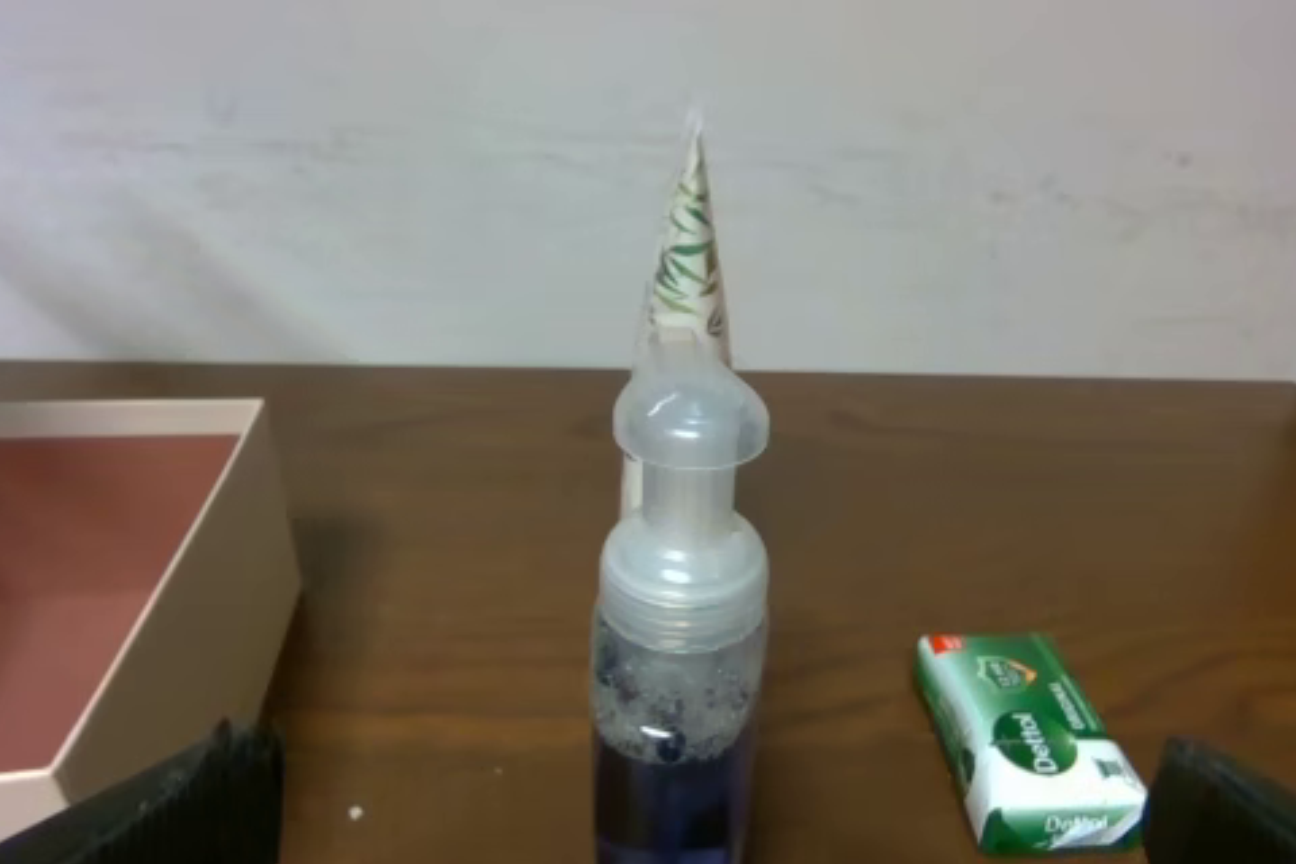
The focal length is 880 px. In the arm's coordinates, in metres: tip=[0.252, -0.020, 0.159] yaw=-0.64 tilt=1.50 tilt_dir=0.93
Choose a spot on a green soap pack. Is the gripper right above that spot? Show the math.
Green soap pack: pixel (1051, 787)
Going straight down, the gripper lands: below the image
Gap right in the image ≈ 0.111 m
Gap up in the image ≈ 0.135 m
Image right, in the arm's axes = (cos(yaw), sin(yaw)) = (cos(-0.64), sin(-0.64)) = (0.802, -0.597)
Image up, in the arm's axes = (-sin(yaw), cos(yaw)) = (0.597, 0.802)
Move = gap right × image right + gap up × image up = 0.111 × (0.802, -0.597) + 0.135 × (0.597, 0.802) = (0.170, 0.042) m
Goal = tip + move = (0.252, -0.020) + (0.170, 0.042) = (0.422, 0.022) m
Distance to move = √(0.170² + 0.042²) = 0.175 m
Lined up (within 0.02 m)? 0.175 ≥ 0.02, so no
